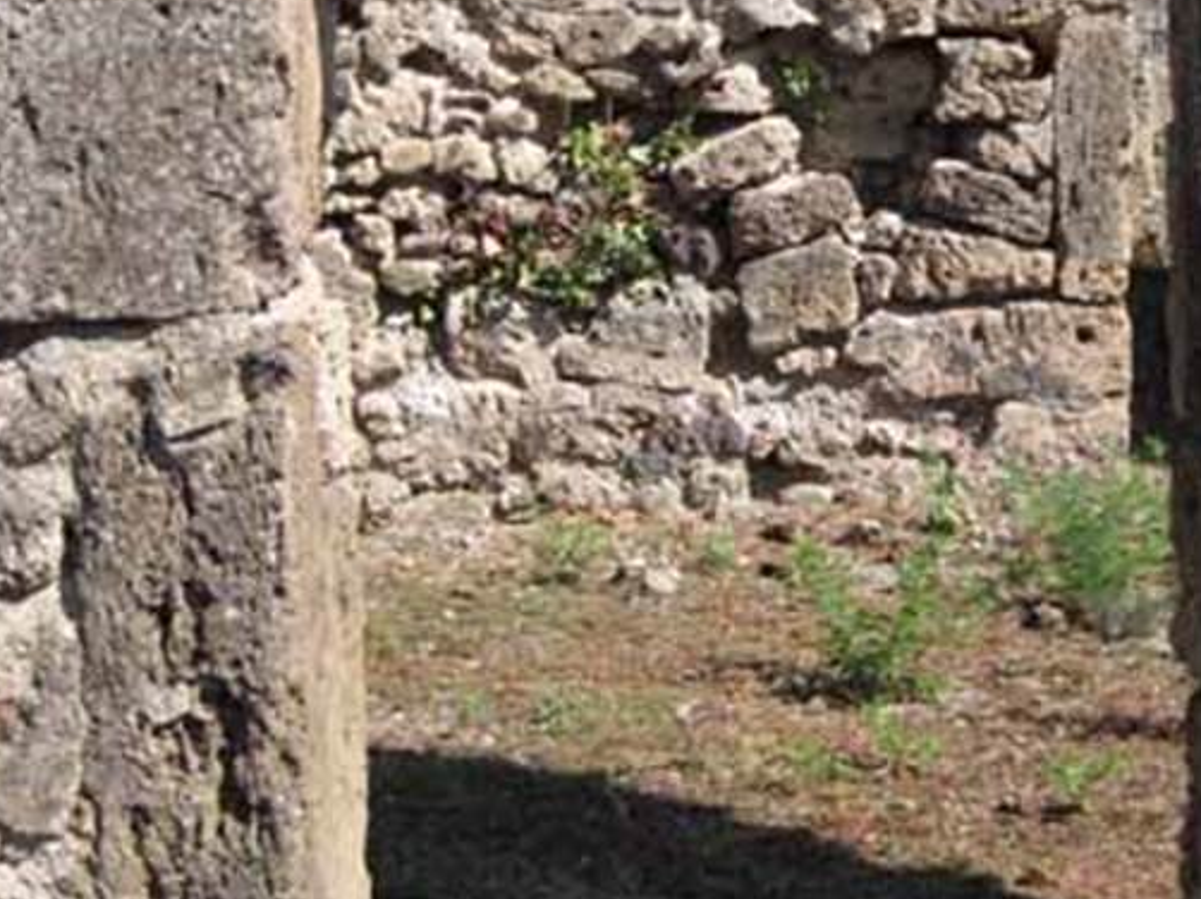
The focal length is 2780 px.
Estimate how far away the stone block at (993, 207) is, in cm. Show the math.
Edge pixels: (918, 183), (1052, 219)
Actual span ≈ 38.1 cm
Apparent span = sqrt((1052 - 918)^2 + (219 - 183)^2) = 139 px
Depth = focal length * actual span / apparent span = 2780 * 38.1 / 139 = 762.0 cm
